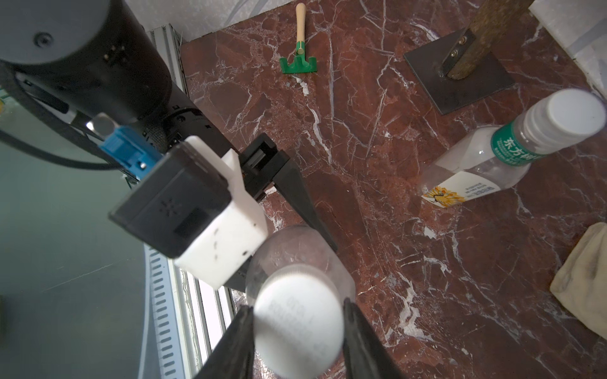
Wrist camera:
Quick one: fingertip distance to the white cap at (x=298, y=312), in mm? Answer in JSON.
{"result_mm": 8}
